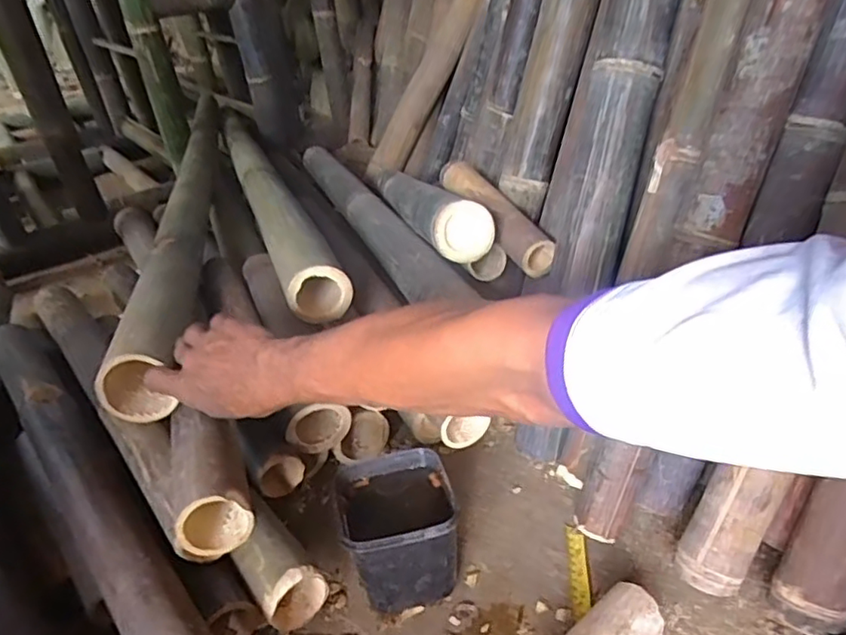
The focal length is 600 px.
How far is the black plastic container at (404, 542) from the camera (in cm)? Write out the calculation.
Edge pixels: (396, 452), (396, 614)
Actual size: about 16.7 cm
Size in the image = 614 - 452 = 162 px
Depth = focal length * actual size / size in the image = 600 * 16.7 / 162 = 61.9 cm
